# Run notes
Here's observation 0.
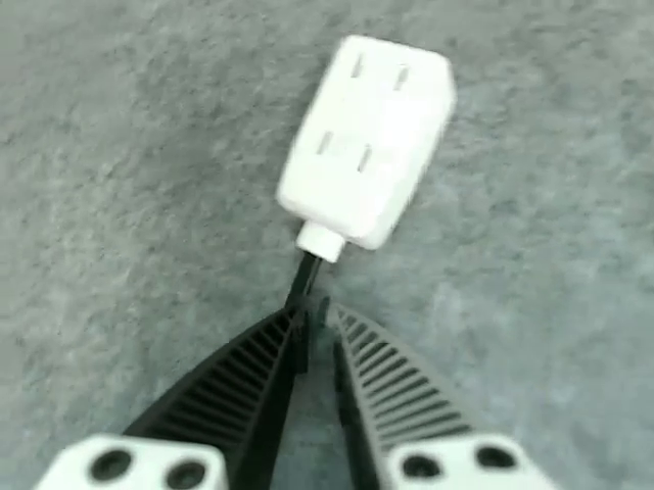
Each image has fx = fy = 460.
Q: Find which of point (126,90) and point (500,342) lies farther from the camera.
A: Point (126,90)
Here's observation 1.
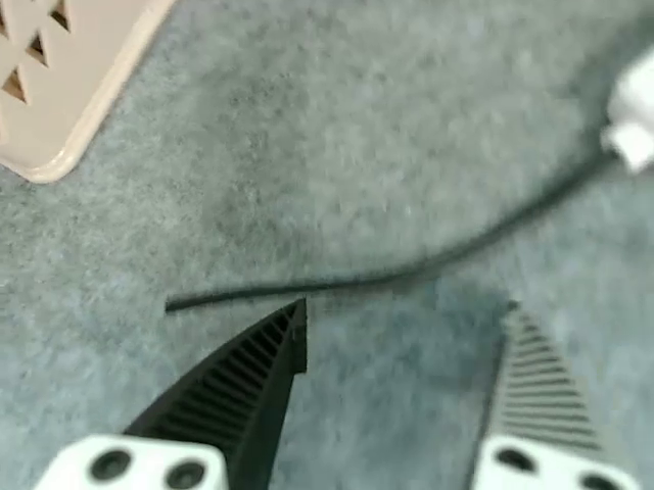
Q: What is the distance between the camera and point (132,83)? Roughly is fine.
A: 15 centimetres
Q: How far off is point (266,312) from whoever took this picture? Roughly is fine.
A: 12 centimetres
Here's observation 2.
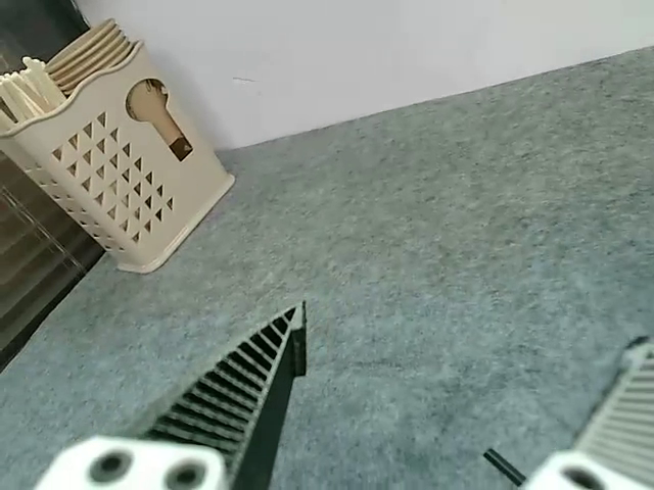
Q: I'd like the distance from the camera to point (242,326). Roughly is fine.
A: 31 centimetres
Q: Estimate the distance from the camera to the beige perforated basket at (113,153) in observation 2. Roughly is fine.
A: 38 centimetres
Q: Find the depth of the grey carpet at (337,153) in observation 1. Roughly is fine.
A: 12 centimetres
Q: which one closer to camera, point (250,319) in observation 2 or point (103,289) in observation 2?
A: Point (250,319) in observation 2
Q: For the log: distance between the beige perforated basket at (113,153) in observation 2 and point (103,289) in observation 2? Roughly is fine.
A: 13 centimetres
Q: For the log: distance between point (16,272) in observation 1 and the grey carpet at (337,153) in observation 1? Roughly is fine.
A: 11 centimetres
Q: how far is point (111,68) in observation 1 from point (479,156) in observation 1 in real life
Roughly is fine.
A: 12 centimetres
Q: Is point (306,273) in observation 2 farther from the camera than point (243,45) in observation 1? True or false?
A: True
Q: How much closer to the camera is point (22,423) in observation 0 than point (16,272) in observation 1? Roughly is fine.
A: 4 centimetres
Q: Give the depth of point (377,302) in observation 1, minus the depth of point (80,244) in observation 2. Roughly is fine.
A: -41 centimetres
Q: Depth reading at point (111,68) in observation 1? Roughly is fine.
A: 16 centimetres
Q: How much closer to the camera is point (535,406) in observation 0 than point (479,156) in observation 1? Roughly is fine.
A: 3 centimetres
